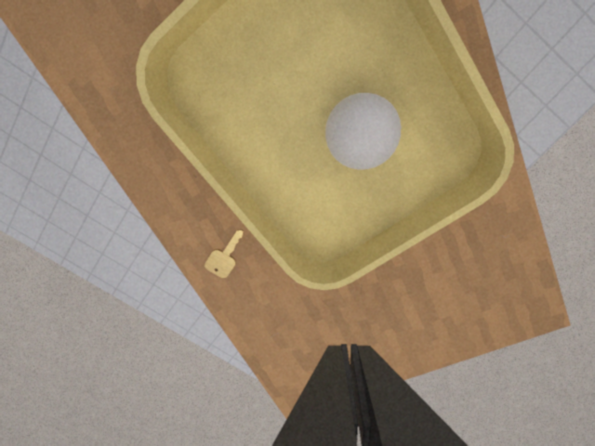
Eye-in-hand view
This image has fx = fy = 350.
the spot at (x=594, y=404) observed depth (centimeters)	155
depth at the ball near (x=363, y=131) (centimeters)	24
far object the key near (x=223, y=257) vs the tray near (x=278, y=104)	key
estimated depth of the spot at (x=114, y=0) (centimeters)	27
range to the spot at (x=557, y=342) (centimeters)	144
